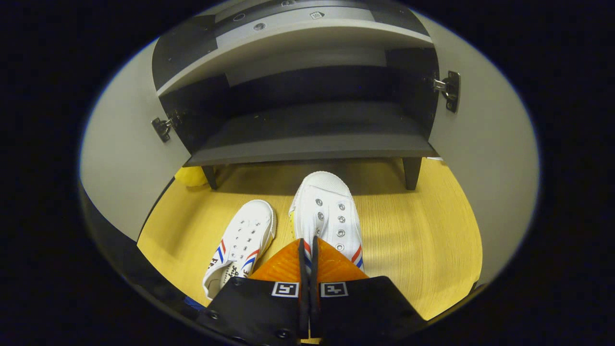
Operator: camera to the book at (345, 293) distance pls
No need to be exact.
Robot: not visible
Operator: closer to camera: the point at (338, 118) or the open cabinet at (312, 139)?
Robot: the open cabinet at (312, 139)
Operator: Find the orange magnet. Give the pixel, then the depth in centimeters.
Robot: not in this picture
